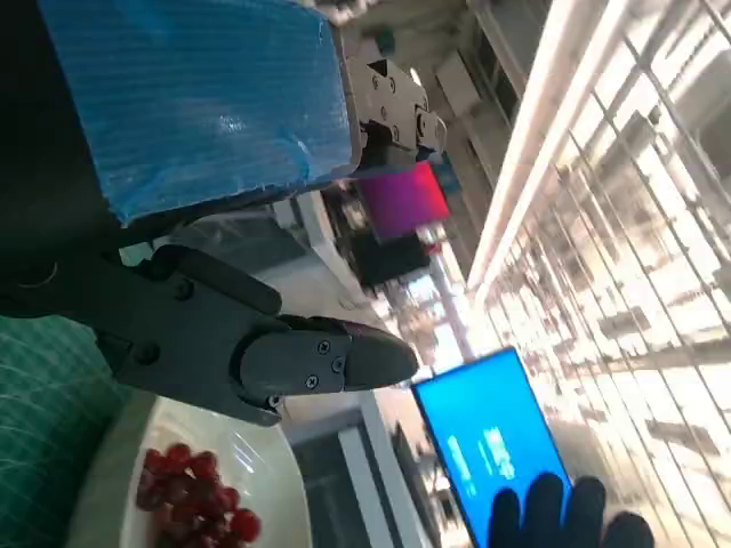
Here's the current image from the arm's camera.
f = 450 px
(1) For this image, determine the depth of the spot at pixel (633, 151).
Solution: Roughly 3422mm
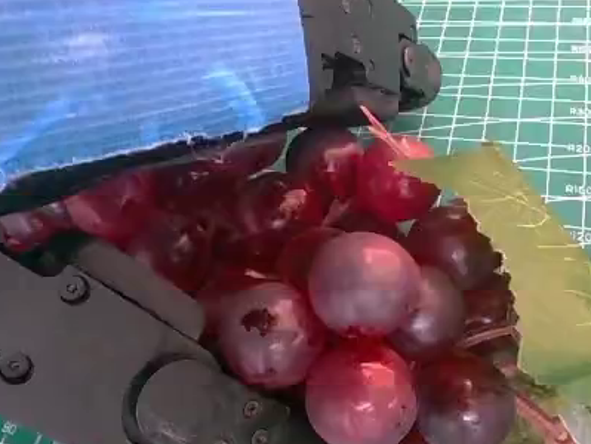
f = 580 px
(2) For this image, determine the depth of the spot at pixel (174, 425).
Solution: Roughly 81mm
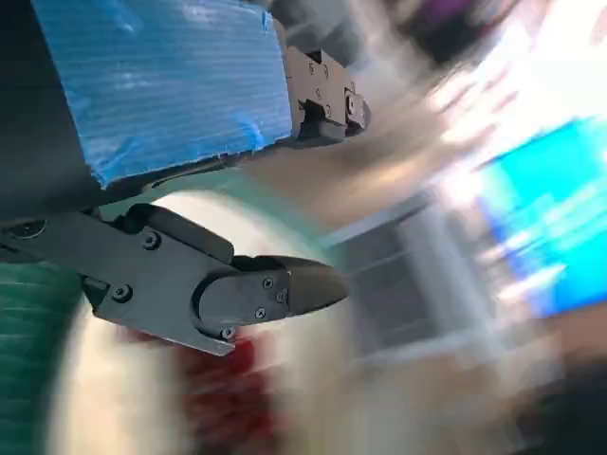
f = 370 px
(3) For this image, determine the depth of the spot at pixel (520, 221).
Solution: Roughly 1158mm
